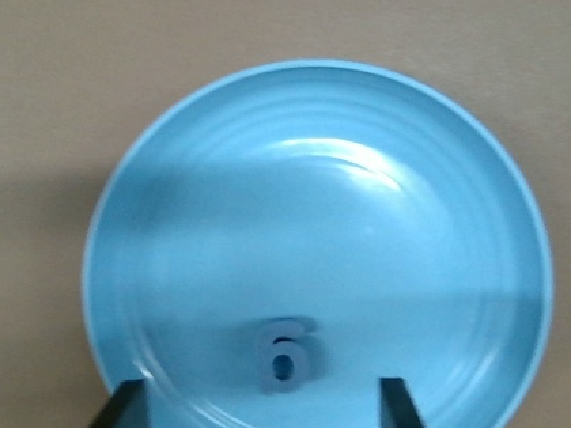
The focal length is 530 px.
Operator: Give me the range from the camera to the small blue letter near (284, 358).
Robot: 9.6 inches
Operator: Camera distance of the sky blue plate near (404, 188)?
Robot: 9.1 inches
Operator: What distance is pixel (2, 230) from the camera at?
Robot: 9.8 inches
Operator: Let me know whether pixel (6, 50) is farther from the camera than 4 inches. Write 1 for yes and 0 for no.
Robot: 1
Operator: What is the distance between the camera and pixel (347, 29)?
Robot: 9.1 inches
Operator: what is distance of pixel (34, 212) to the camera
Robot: 9.8 inches
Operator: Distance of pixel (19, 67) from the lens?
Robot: 9.4 inches
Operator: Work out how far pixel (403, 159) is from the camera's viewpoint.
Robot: 8.9 inches
